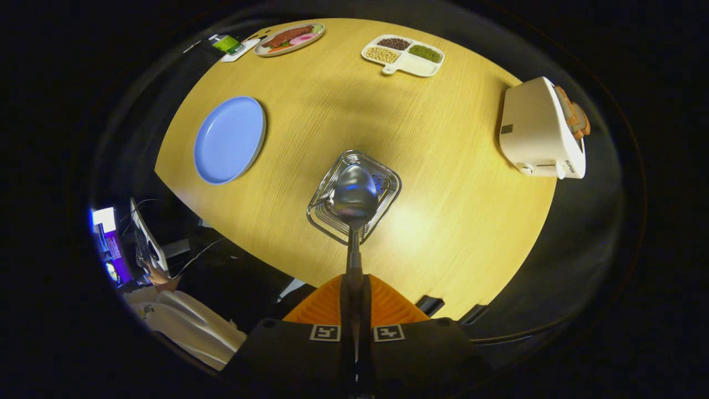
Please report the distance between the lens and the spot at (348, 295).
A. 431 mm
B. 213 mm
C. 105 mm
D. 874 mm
C

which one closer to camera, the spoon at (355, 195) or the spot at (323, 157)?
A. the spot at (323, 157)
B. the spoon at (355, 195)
B

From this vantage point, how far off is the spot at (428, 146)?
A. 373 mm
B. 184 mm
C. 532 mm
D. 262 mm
D

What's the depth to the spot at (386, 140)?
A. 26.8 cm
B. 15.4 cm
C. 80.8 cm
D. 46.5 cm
A

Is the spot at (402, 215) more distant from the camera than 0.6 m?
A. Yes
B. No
B

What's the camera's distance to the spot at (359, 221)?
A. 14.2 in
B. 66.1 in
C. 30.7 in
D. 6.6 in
D

